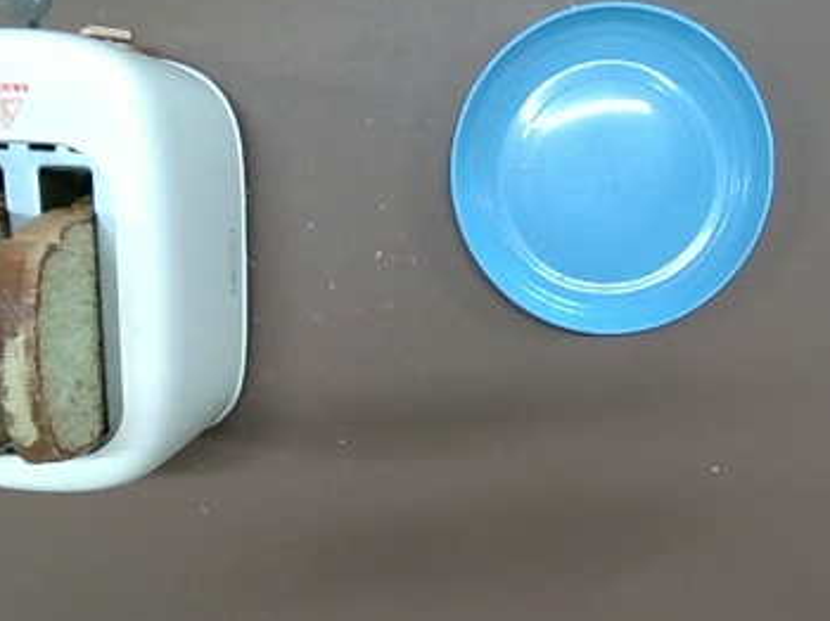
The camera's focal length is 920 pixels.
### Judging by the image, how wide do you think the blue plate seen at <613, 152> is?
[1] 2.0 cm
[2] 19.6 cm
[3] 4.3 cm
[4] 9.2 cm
[2] 19.6 cm

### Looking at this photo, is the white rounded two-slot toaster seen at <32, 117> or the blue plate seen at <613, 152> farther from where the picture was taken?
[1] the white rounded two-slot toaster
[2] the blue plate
[2] the blue plate

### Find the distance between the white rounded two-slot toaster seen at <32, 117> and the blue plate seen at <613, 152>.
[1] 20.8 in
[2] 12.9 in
[2] 12.9 in

